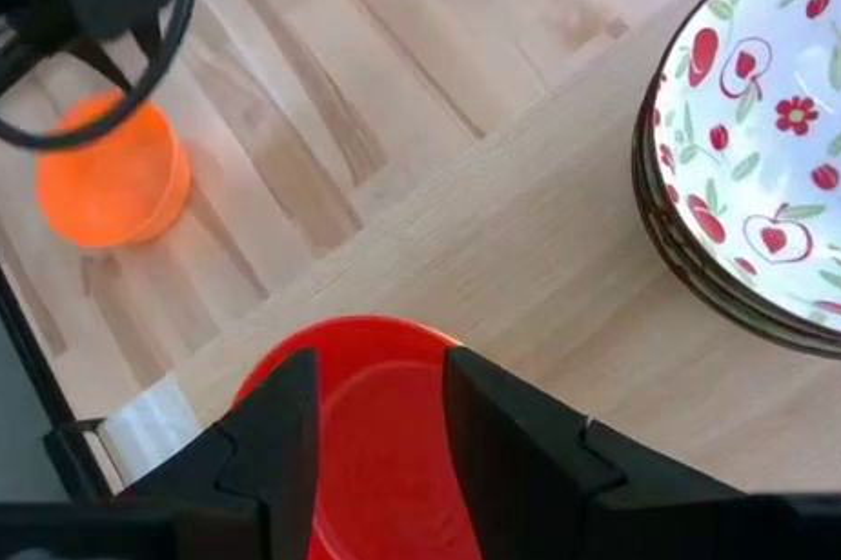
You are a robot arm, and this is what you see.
which way should the orange bowl @ <115, 182> move sideways to be horizontally centered in the image? one word please. Answer in JSON.
Answer:
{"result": "right"}
The fruit-patterned bowl @ <787, 106> is the destination. Which way should the orange bowl @ <115, 182> be pushed: left or right? Answer in JSON.
Answer:
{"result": "right"}
In camera depth, does carrying the fruit-patterned bowl @ <787, 106> to the orange bowl @ <115, 182> take it farther from the lens or closer to the lens? Answer in JSON.
Answer:
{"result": "farther"}
Up or down: which image direction moves the gripper toward the fruit-patterned bowl @ <787, 106>? Answer in JSON.
Answer:
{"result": "up"}
